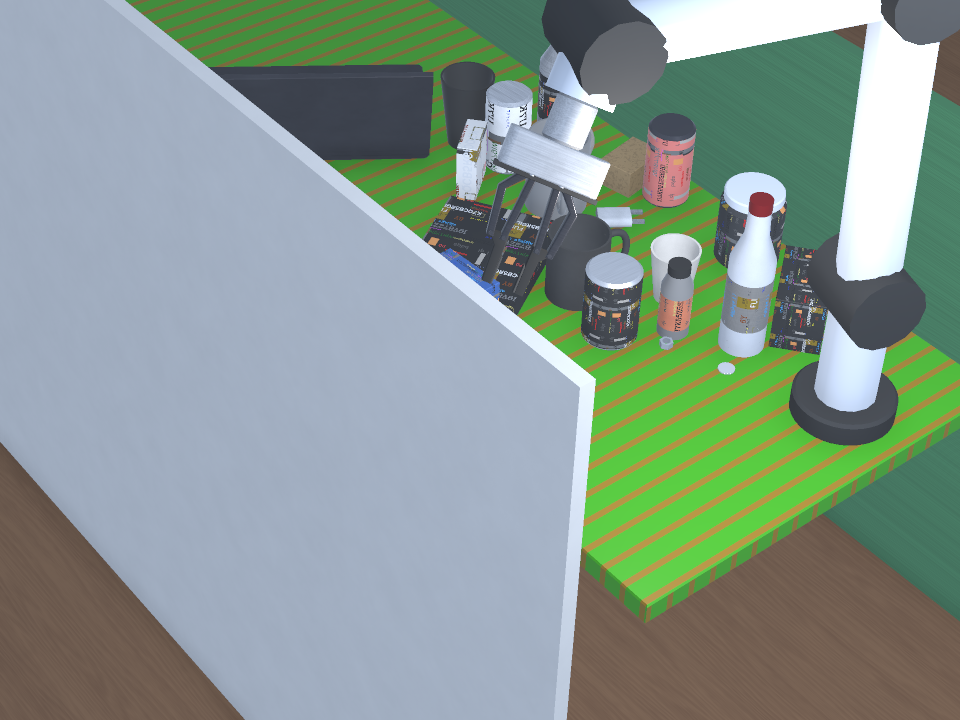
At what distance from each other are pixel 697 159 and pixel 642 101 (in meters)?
0.147

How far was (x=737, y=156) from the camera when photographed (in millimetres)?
3198

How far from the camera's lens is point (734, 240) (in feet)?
8.647

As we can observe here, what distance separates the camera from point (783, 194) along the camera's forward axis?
2618 mm

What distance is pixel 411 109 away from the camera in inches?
107.48

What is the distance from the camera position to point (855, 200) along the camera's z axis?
87.45 inches

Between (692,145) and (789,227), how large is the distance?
492 mm

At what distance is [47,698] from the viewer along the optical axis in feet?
10.018

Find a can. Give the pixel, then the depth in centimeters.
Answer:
(504, 112), 275.9 centimeters

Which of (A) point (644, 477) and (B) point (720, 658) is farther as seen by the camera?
(B) point (720, 658)

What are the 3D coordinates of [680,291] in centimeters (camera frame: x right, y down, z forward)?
(25.6, -8.8, 251.1)

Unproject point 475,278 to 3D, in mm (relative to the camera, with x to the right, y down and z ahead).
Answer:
(-5, -100, 2399)

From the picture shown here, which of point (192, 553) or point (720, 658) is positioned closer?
point (192, 553)

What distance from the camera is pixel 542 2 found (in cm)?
345.4

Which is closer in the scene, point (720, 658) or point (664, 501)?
point (664, 501)

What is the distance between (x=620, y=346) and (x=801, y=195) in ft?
2.309

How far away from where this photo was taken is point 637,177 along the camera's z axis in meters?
2.789

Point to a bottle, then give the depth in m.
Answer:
(675, 299), 2.518 m

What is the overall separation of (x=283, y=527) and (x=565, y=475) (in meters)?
0.736
